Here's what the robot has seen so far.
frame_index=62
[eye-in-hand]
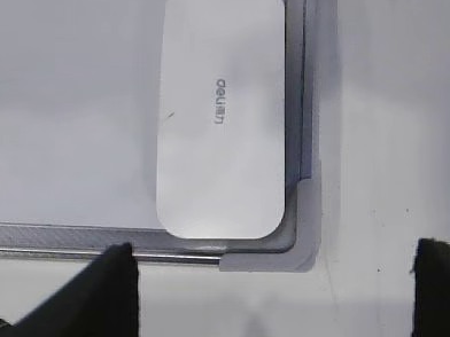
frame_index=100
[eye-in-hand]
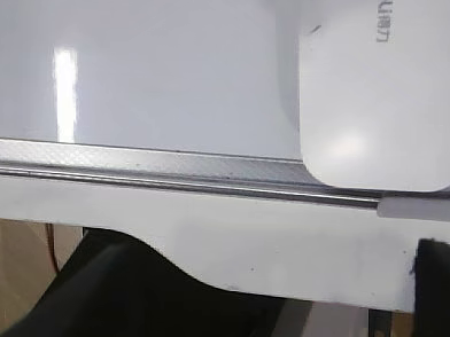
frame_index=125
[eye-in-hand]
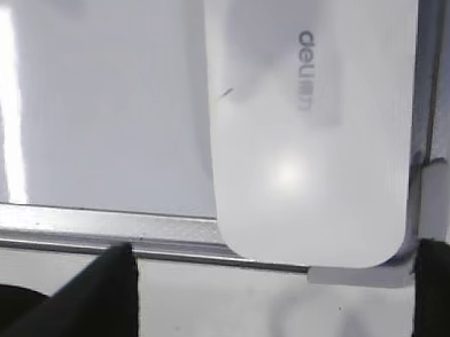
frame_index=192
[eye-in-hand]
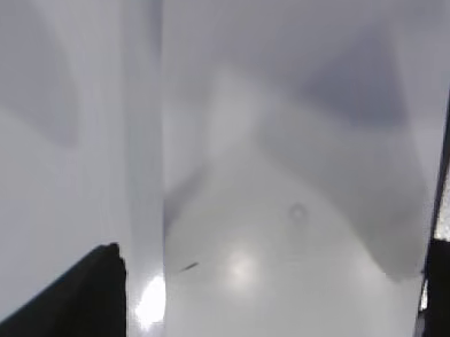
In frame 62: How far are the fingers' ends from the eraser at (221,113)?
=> Around 15.8 cm, I'd say.
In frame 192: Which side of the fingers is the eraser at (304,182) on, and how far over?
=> Close to 0.7 cm right.
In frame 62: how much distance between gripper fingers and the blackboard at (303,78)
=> It measures 19.5 cm.
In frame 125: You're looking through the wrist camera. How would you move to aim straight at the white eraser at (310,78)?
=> 1.2 cm right and 2.7 cm up.
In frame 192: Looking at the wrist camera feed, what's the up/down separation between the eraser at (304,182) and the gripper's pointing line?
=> Moving 1.8 cm up aligns it.
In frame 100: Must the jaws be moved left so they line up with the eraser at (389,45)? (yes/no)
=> No.
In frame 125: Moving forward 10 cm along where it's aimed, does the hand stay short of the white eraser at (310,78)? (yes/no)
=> No.
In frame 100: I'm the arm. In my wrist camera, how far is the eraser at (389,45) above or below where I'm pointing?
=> Jog 2.9 cm up.
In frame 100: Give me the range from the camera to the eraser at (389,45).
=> 19.4 cm, roughly.
